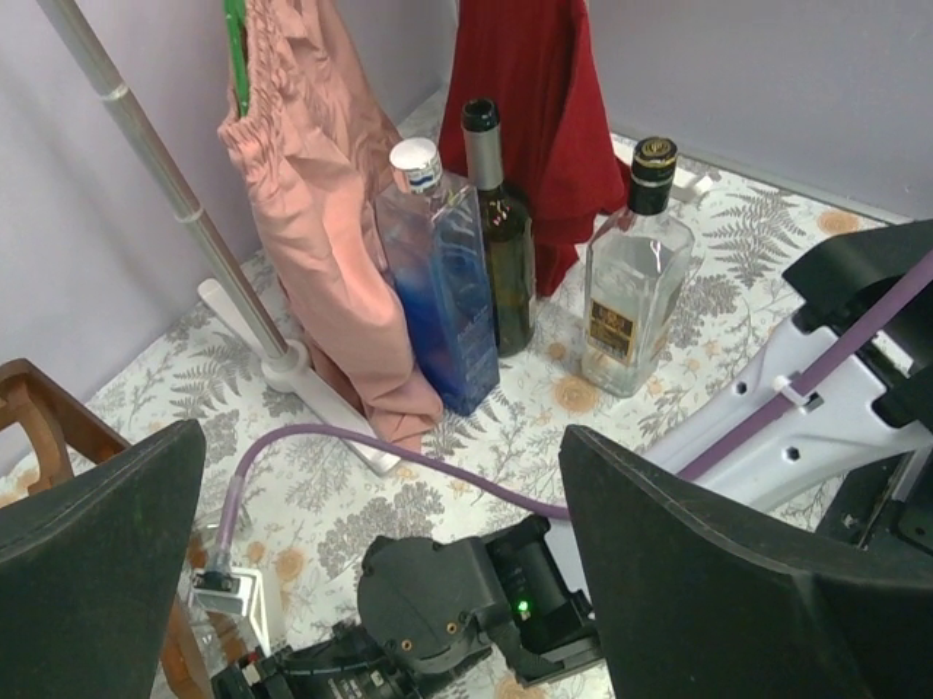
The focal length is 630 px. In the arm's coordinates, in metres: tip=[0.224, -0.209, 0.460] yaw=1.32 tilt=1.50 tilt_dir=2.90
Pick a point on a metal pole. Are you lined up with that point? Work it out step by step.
Metal pole: at (79, 28)
Going straight down, the gripper lands at: (461, 615)
Offset right in the image ≈ -0.205 m
Offset up in the image ≈ 0.323 m
Image right, in the arm's axes = (cos(yaw), sin(yaw)) = (cos(1.32), sin(1.32)) = (0.248, 0.969)
Image up, in the arm's axes = (-sin(yaw), cos(yaw)) = (-0.969, 0.248)
Move = offset right × image right + offset up × image up = -0.205 × (0.248, 0.969) + 0.323 × (-0.969, 0.248) = (-0.364, -0.119) m
New position = tip + move = (0.224, -0.209) + (-0.364, -0.119) = (-0.140, -0.328) m
Distance to move = √((-0.364)² + (-0.119)²) = 0.383 m
Lined up (within 0.02 m)? 0.383 ≥ 0.02, so no
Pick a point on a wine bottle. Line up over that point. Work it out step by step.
Wine bottle: at (505, 211)
Going straight down, the gripper lands at: (461, 615)
Offset right in the image ≈ 0.052 m
Offset up in the image ≈ 0.346 m
Image right, in the arm's axes = (cos(yaw), sin(yaw)) = (cos(1.32), sin(1.32)) = (0.248, 0.969)
Image up, in the arm's axes = (-sin(yaw), cos(yaw)) = (-0.969, 0.248)
Move = offset right × image right + offset up × image up = 0.052 × (0.248, 0.969) + 0.346 × (-0.969, 0.248) = (-0.322, 0.136) m
New position = tip + move = (0.224, -0.209) + (-0.322, 0.136) = (-0.098, -0.073) m
Distance to move = √((-0.322)² + 0.136²) = 0.350 m
Already lined up (within 0.02 m)? 0.350 ≥ 0.02, so no
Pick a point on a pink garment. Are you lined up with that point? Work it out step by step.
Pink garment: at (315, 134)
Going straight down, the gripper lands at: (461, 615)
Offset right in the image ≈ -0.087 m
Offset up in the image ≈ 0.346 m
Image right, in the arm's axes = (cos(yaw), sin(yaw)) = (cos(1.32), sin(1.32)) = (0.248, 0.969)
Image up, in the arm's axes = (-sin(yaw), cos(yaw)) = (-0.969, 0.248)
Move = offset right × image right + offset up × image up = -0.087 × (0.248, 0.969) + 0.346 × (-0.969, 0.248) = (-0.357, 0.002) m
New position = tip + move = (0.224, -0.209) + (-0.357, 0.002) = (-0.133, -0.207) m
Distance to move = √((-0.357)² + 0.002²) = 0.357 m
Lined up (within 0.02 m)? 0.357 ≥ 0.02, so no
